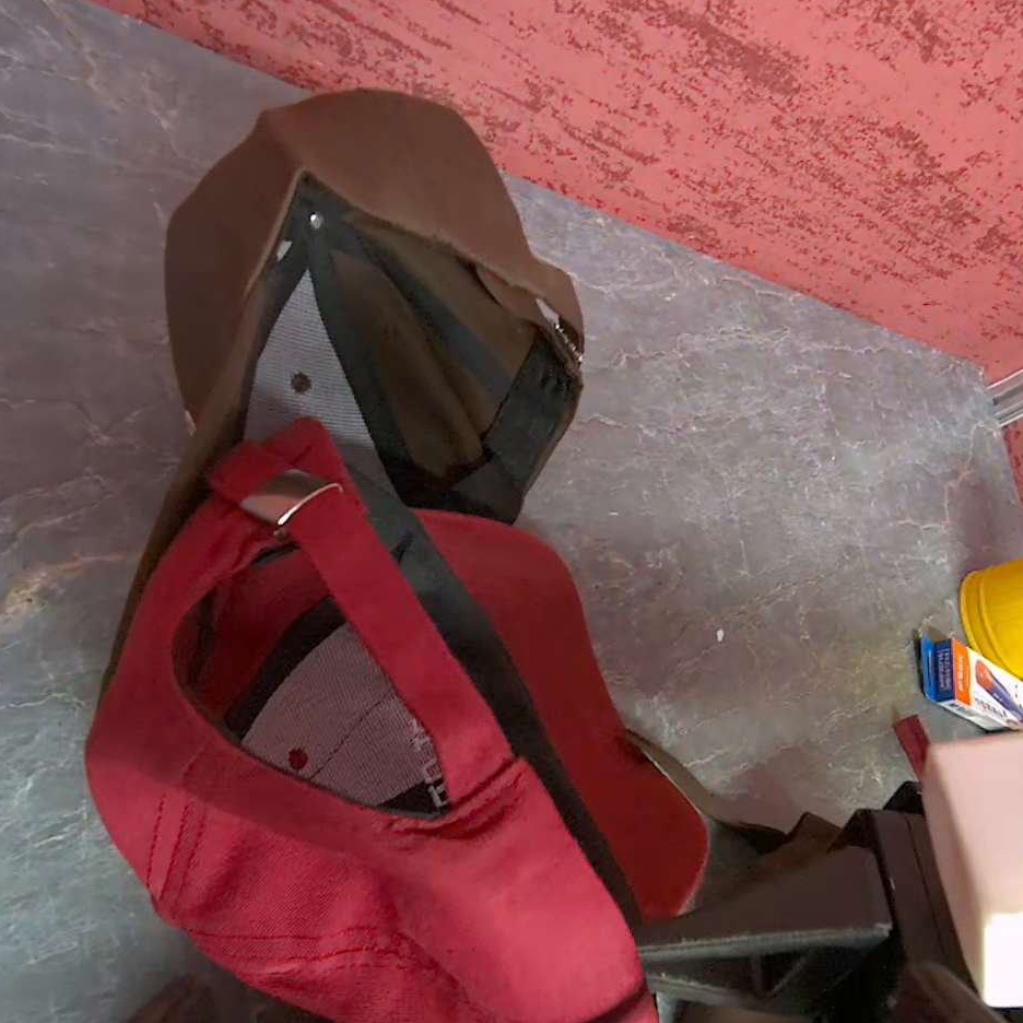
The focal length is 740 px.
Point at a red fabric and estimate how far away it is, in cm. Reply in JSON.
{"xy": [444, 930], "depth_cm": 16.4}
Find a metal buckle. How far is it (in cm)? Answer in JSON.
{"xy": [291, 489], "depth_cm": 19.0}
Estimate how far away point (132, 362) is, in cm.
31.1
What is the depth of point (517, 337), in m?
0.356
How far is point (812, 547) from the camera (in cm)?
53.1
